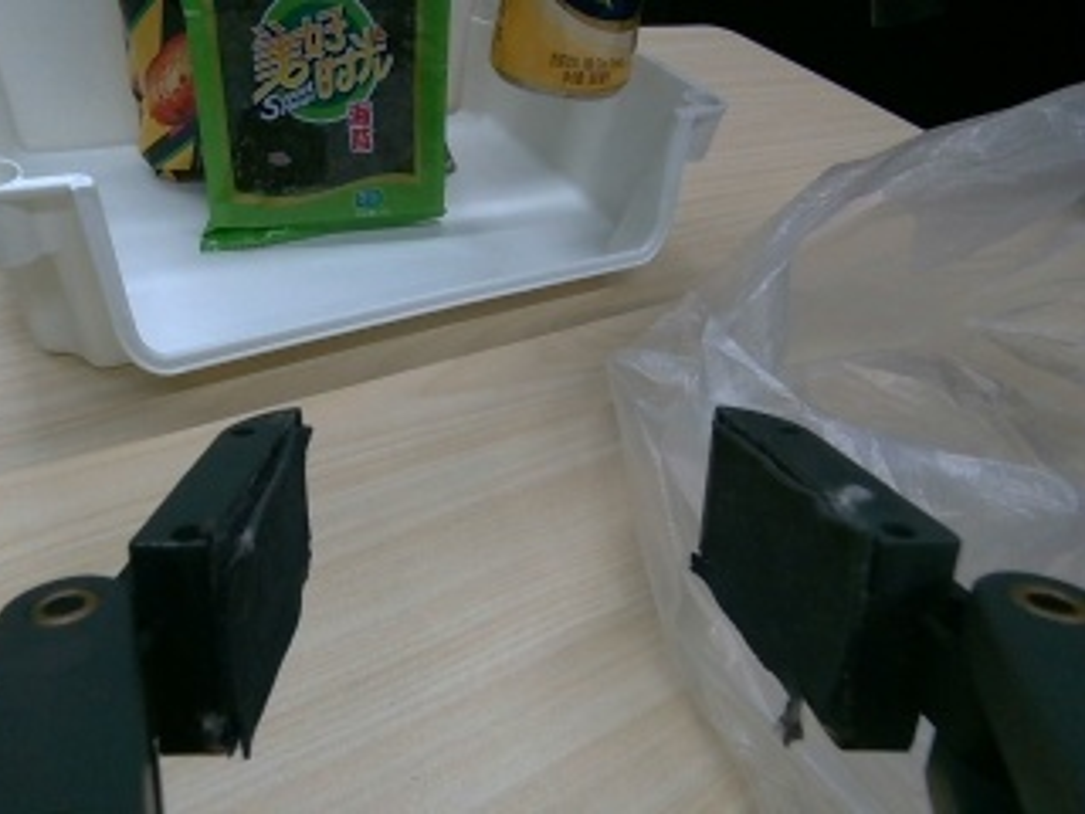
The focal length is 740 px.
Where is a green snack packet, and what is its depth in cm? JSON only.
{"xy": [317, 69], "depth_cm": 29.4}
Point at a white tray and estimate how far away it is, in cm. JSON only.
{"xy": [564, 188], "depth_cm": 39.9}
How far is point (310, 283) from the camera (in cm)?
31.4
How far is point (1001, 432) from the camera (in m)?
0.302
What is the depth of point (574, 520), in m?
0.246
